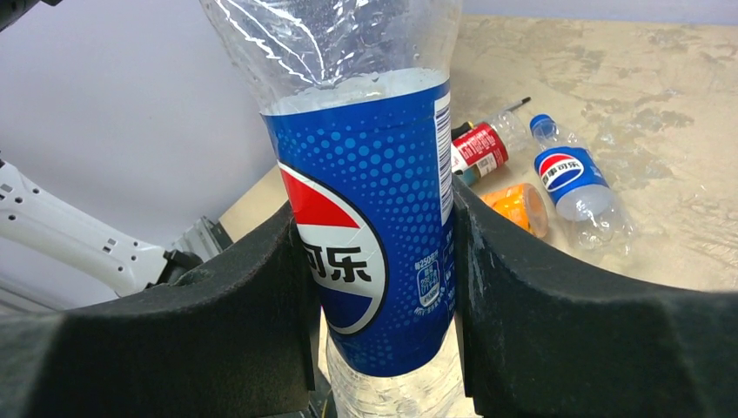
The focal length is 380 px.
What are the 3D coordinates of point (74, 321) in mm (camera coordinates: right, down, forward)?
(-32, 11, 40)

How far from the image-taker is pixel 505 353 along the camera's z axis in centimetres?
7.7

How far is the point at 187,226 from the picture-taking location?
736mm

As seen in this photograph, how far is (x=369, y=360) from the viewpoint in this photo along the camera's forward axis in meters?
0.12

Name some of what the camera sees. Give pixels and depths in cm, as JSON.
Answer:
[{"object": "big Pepsi bottle", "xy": [365, 219], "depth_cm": 10.2}]

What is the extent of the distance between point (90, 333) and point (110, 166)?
75.3 cm

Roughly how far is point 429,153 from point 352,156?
0.072 feet

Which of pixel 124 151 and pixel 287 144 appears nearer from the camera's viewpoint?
pixel 287 144

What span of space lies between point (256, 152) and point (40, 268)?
1.357 ft

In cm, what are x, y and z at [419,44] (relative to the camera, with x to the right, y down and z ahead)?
(1.1, -4.4, 9.8)

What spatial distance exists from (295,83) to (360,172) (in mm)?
28

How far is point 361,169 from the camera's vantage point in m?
0.10

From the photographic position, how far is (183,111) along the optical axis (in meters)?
0.70

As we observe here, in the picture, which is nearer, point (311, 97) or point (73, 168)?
point (311, 97)

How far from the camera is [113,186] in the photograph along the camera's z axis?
658mm

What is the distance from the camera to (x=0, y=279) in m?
0.59

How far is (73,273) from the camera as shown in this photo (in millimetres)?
644

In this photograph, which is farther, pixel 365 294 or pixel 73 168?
pixel 73 168
